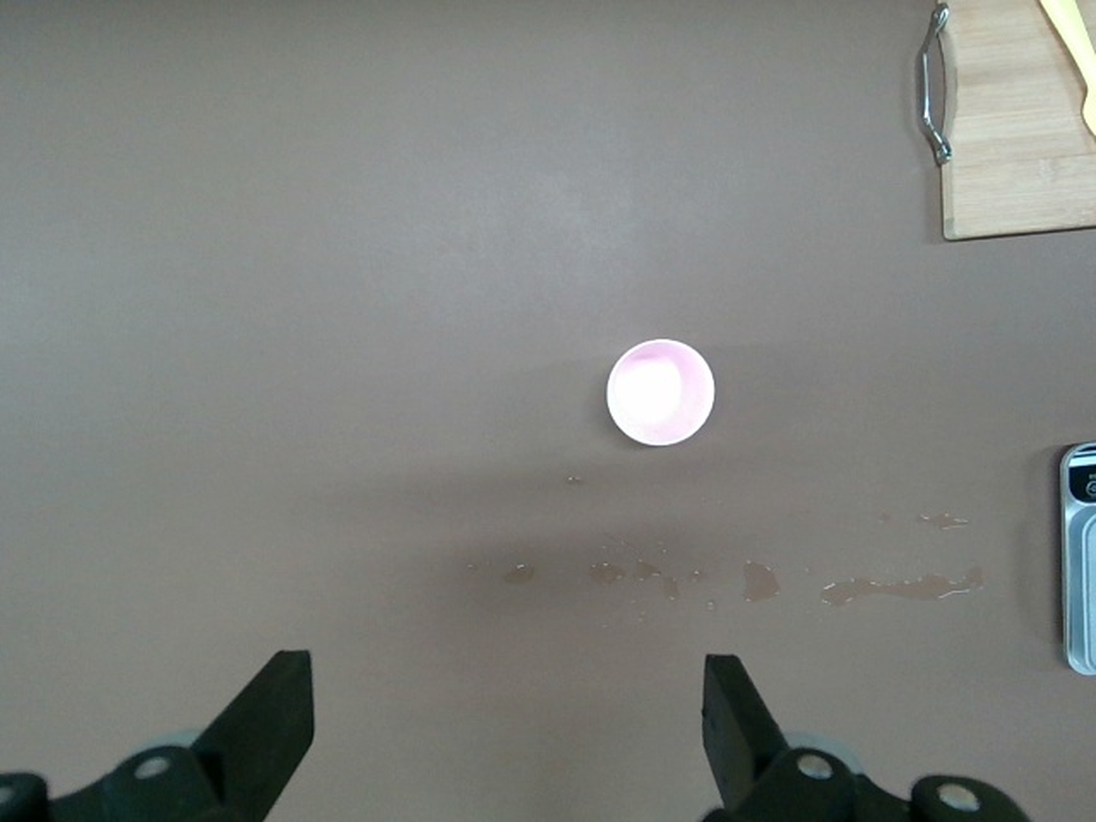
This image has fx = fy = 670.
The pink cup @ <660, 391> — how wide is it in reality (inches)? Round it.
3

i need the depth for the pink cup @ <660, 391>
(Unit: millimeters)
550

